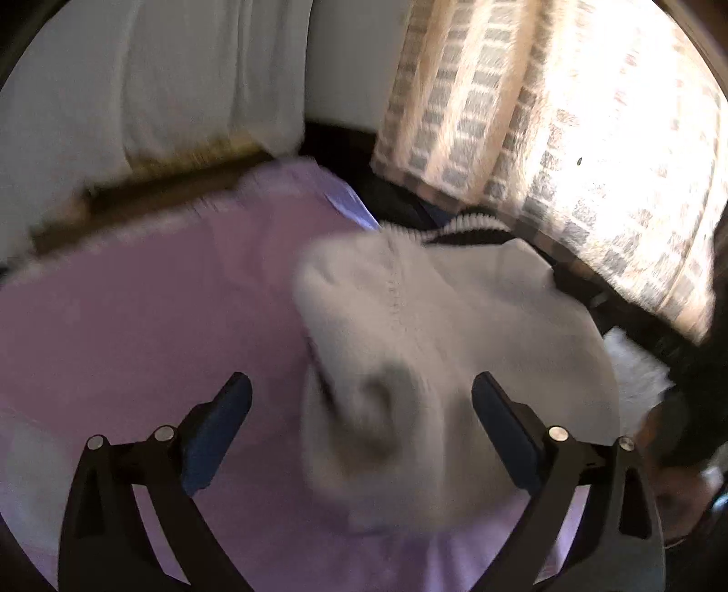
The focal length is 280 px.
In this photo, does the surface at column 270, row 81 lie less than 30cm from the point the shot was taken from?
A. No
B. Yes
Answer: A. No
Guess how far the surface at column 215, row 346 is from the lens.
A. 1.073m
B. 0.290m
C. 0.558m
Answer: B. 0.290m
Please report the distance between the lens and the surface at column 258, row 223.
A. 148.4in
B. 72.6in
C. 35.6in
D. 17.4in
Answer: D. 17.4in
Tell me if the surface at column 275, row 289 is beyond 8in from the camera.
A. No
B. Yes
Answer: B. Yes
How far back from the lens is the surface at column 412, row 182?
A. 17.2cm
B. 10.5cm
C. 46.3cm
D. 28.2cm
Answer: C. 46.3cm
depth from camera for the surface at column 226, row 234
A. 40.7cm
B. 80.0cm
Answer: A. 40.7cm
